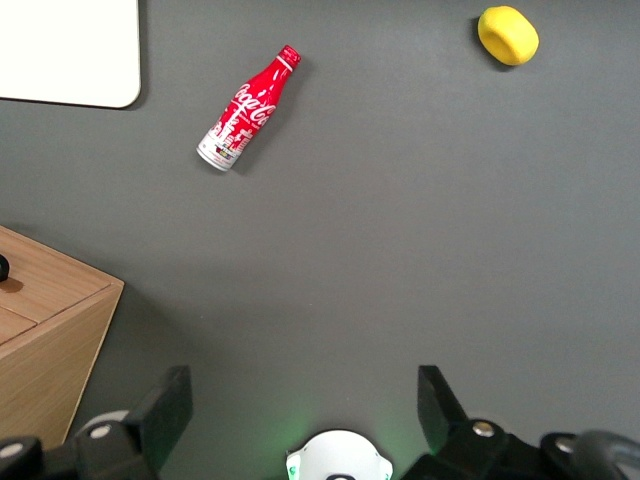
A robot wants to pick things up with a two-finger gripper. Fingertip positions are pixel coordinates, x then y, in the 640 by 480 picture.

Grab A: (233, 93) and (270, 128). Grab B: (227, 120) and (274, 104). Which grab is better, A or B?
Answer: A

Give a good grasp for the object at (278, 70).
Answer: [[233, 91], [273, 125]]

